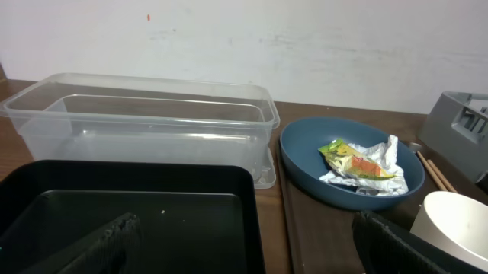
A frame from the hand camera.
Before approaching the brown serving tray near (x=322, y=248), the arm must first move 8.5 cm to the right and 15.7 cm down.
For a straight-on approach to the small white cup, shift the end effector 20.0 cm to the right and 11.0 cm down.
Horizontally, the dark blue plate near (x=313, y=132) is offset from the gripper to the right.
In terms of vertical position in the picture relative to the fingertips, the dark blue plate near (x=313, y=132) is further up.
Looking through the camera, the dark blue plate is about 43.7 cm away.
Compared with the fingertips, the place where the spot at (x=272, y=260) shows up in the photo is lower.
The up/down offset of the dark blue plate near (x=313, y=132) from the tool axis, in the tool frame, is 11.1 cm down.
